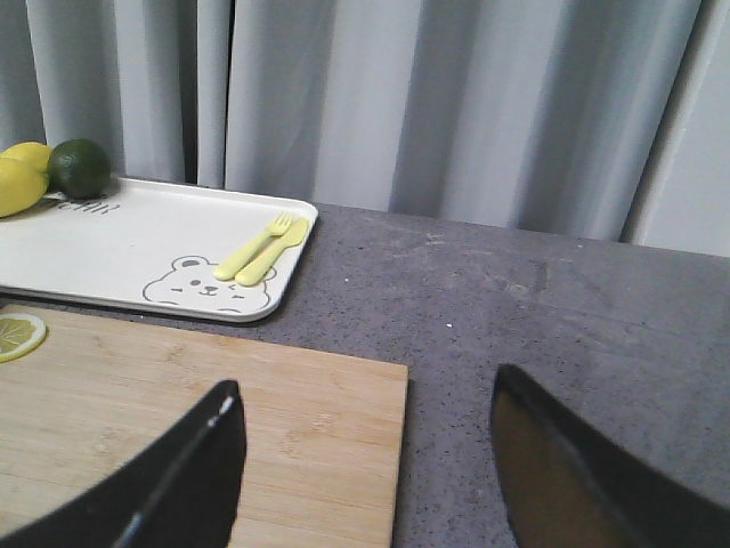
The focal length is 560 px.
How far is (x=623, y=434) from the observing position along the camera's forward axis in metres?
0.41

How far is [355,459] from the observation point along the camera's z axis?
0.35m

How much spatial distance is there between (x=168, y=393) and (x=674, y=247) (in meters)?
0.62

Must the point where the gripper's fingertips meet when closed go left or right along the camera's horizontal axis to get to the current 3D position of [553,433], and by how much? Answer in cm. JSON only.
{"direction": "right", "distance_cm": 2.6}

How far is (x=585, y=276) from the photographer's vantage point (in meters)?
0.62

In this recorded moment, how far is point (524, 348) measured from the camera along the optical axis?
1.622 feet

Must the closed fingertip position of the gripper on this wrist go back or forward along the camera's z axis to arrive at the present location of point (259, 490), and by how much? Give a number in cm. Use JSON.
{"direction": "forward", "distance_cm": 20.5}

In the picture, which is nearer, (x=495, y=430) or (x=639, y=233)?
(x=495, y=430)

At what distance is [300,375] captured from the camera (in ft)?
1.35

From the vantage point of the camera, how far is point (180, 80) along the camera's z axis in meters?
0.72

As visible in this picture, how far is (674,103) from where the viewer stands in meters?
0.66

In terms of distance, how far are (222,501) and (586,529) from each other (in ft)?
0.19

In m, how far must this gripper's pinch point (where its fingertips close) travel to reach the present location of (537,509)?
0.04

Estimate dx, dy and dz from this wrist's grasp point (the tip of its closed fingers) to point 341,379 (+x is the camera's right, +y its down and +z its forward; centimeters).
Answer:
(-1.8, 5.5, 29.4)

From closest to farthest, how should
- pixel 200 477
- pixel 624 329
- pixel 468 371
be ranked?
1. pixel 200 477
2. pixel 468 371
3. pixel 624 329

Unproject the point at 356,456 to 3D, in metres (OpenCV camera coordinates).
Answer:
(-0.003, 0.121, 0.349)

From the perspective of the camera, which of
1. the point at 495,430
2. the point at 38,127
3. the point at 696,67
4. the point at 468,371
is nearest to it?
the point at 495,430

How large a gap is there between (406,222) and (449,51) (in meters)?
0.21

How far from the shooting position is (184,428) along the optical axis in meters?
0.09

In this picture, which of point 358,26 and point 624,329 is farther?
point 358,26

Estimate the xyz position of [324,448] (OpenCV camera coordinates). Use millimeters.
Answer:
(-23, 117, 353)

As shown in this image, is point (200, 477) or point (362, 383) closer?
point (200, 477)

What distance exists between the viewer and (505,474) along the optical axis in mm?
106

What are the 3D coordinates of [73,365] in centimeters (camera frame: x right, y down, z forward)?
(-20.4, 7.4, 40.1)

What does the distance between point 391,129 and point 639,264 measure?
0.34 m

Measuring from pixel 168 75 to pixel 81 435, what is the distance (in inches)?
19.74

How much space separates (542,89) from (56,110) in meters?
0.62
